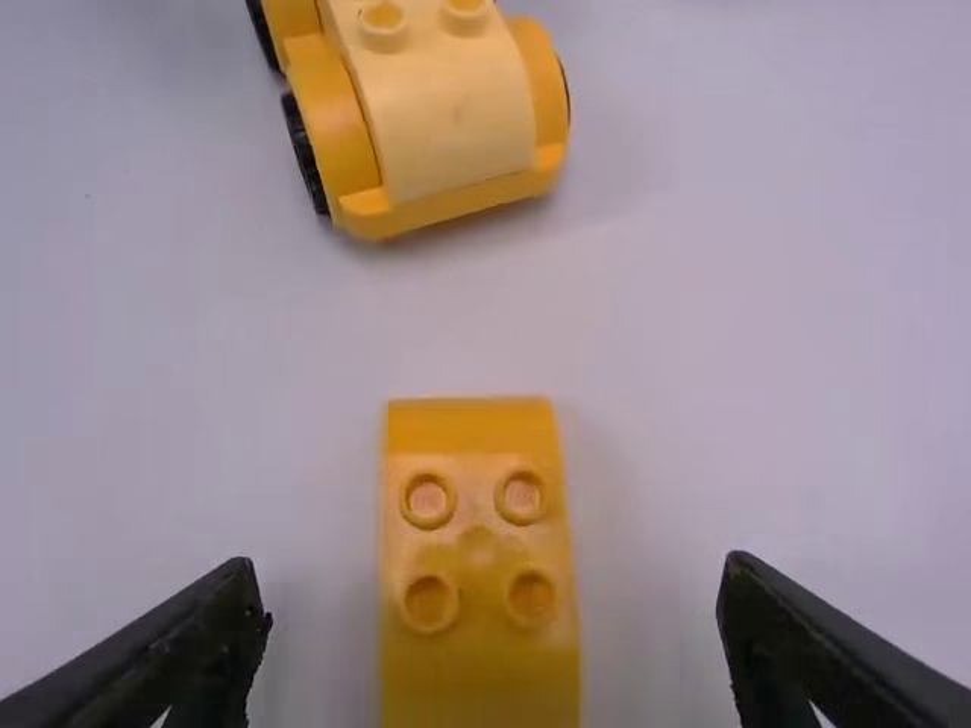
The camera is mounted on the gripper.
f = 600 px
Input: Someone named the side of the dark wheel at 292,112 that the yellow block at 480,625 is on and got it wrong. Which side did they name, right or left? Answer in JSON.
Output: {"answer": "left"}
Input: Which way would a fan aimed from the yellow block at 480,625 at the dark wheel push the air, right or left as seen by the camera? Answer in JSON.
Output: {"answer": "left"}
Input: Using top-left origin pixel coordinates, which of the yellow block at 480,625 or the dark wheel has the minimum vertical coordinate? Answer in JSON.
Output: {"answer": "the dark wheel"}
